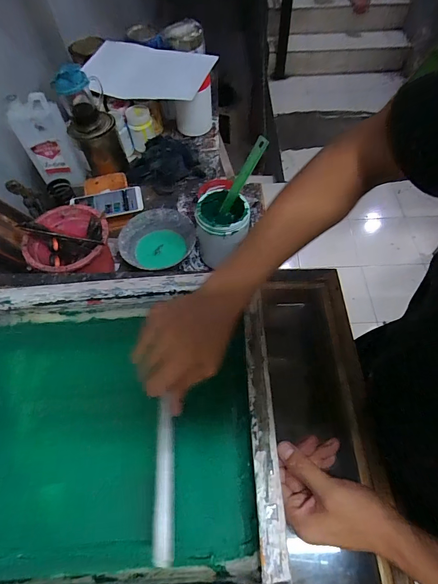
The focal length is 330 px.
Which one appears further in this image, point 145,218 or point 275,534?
point 145,218

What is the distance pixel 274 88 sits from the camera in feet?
7.389

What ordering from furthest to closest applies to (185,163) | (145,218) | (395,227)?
1. (395,227)
2. (185,163)
3. (145,218)

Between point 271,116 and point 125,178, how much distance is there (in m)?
1.715

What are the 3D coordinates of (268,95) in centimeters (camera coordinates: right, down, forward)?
(33.9, -134.1, 225.1)

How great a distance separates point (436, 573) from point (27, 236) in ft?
2.356

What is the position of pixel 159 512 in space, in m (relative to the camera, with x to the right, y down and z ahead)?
(-0.055, 0.203, 0.305)

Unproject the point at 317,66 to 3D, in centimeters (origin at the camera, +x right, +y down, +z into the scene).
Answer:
(70.1, -160.3, 235.1)

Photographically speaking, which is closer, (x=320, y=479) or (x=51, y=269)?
(x=320, y=479)

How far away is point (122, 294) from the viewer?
1.469ft

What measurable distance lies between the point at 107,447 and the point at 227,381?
157mm

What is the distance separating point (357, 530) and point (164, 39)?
46.20 inches

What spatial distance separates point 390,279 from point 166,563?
62.83 inches

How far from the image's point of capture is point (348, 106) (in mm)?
2324

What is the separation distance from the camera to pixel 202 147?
0.909 meters

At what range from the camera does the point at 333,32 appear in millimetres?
2221

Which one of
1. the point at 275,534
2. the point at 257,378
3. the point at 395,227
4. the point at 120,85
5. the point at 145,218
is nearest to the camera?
the point at 275,534

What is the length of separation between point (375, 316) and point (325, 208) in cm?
130.1

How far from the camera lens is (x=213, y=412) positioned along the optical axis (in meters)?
0.393

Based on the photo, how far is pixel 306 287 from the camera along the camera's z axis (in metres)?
0.518

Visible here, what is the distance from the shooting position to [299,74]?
237.1 cm

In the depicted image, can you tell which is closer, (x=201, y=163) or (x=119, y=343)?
(x=119, y=343)

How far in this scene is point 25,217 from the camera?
0.699m
